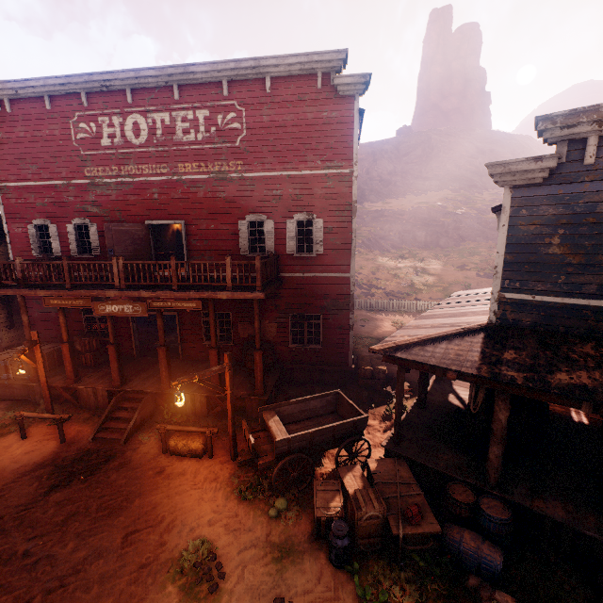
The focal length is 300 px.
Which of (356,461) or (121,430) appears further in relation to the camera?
(121,430)

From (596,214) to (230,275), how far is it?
920 cm

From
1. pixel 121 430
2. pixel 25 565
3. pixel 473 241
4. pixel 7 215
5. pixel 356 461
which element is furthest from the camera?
pixel 473 241

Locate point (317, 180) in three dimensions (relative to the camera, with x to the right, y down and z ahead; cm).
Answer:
(61, -473, 1178)

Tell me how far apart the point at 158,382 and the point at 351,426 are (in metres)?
7.87

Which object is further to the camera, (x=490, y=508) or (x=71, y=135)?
(x=71, y=135)

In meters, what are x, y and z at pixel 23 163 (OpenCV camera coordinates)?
(-12.24, -6.07, 13.25)

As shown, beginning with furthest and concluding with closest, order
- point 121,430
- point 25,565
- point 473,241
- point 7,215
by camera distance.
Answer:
point 473,241 → point 7,215 → point 121,430 → point 25,565

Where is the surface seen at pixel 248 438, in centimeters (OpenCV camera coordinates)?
(-136, 351, 772)

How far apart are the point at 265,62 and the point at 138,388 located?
1292cm

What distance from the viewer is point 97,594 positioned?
18.6ft

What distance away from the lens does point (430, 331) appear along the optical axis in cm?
823

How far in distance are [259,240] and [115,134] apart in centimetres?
765

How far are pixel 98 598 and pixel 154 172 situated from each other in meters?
13.1

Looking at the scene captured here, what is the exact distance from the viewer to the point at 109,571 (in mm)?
6051

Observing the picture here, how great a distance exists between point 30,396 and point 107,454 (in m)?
6.10

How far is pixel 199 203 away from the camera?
12.6m

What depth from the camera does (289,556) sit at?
629cm

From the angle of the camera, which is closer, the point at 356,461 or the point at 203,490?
the point at 203,490

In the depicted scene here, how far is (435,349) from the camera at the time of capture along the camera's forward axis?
23.4 feet

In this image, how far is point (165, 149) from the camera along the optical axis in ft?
40.4

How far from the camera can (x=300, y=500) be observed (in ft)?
25.0

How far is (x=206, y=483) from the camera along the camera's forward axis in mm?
8195
